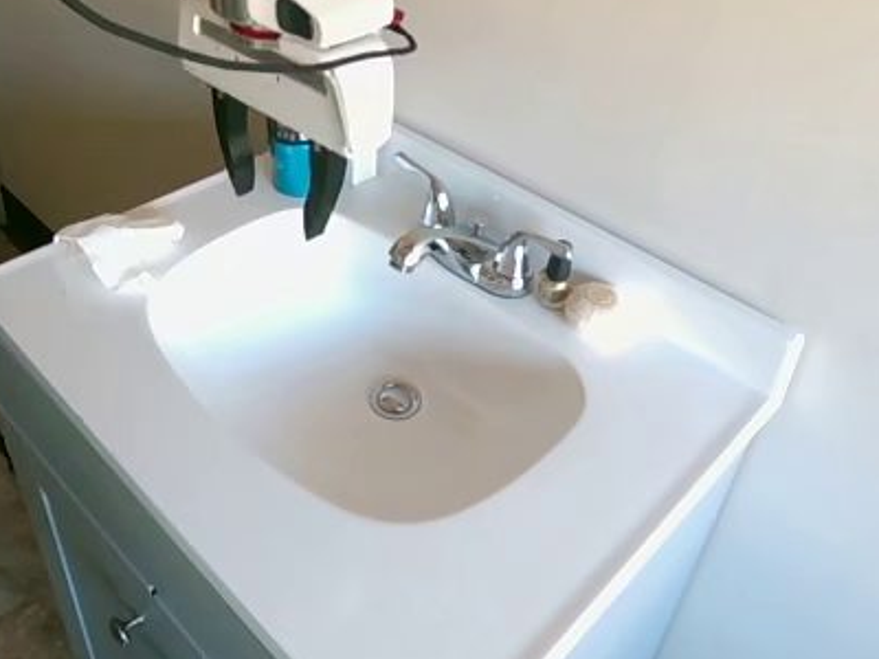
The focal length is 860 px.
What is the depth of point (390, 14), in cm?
55.4
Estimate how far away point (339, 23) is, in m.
0.53
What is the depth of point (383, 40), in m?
0.56
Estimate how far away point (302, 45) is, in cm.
54.7
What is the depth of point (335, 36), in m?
0.53
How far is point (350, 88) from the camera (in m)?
0.54
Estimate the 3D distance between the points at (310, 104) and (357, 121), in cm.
4.3
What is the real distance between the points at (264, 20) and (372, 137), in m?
0.10
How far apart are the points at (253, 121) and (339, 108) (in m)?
0.15
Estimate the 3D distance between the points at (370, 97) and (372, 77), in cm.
1.3
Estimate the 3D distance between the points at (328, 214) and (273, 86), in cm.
10.8
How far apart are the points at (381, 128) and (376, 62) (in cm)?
4.5
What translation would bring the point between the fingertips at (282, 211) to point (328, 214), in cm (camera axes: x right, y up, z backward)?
3.9, -0.2, 3.9
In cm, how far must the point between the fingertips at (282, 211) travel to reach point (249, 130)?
7.0
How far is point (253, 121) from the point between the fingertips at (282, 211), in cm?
7.5
